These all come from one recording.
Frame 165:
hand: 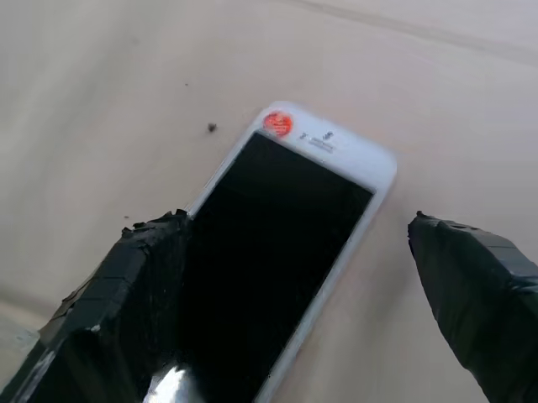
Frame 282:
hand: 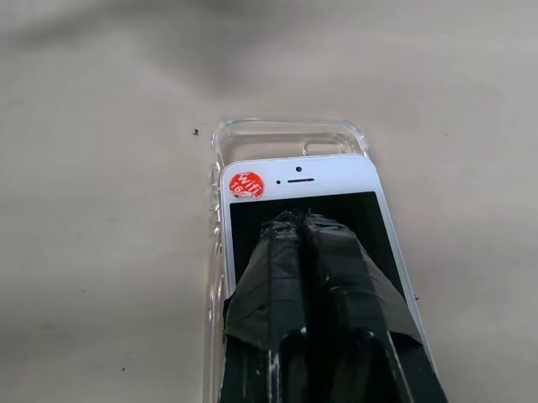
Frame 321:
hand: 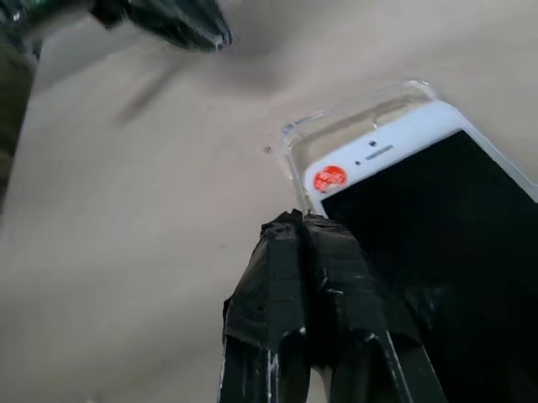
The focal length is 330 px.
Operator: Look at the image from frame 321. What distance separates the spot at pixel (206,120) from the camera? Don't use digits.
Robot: Sixteen centimetres.
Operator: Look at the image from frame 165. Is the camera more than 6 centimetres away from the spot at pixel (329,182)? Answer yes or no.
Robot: Yes.
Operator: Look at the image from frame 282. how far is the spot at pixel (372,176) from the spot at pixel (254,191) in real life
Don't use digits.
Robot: Four centimetres.
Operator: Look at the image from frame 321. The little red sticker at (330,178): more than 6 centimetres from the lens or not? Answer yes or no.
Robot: Yes.
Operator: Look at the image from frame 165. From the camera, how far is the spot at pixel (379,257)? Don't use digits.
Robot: Ten centimetres.
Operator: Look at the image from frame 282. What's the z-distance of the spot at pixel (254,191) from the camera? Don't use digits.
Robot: Eleven centimetres.
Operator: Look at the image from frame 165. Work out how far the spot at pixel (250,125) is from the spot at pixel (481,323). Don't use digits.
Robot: Ten centimetres.
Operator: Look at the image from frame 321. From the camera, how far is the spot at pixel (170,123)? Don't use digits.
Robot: Sixteen centimetres.
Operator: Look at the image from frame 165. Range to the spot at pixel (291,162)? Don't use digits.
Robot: Twelve centimetres.
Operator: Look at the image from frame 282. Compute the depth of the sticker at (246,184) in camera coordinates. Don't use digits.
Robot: Eleven centimetres.
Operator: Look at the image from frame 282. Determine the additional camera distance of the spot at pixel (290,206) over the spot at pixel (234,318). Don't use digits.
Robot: Five centimetres.
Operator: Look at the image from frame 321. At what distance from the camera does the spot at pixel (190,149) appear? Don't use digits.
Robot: Fifteen centimetres.
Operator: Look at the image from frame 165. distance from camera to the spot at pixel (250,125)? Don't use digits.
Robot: Thirteen centimetres.
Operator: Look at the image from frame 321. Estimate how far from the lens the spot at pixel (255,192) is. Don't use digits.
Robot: Thirteen centimetres.
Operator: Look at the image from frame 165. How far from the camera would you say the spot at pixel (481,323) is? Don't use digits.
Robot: Seven centimetres.
